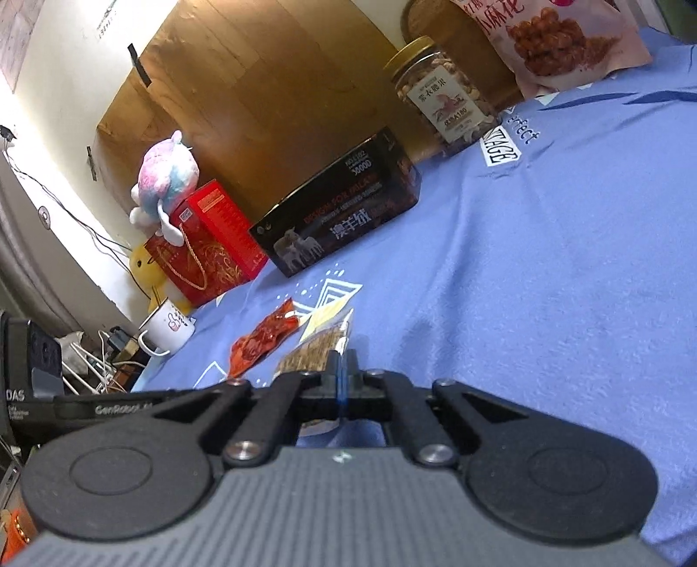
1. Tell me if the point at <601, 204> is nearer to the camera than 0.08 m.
no
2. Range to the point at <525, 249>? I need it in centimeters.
15.8 cm
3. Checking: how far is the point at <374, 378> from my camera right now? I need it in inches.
3.8 in
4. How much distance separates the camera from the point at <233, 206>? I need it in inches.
23.6 in
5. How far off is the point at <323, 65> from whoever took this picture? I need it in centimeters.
43.0 cm
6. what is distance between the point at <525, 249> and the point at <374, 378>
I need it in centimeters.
12.0 cm
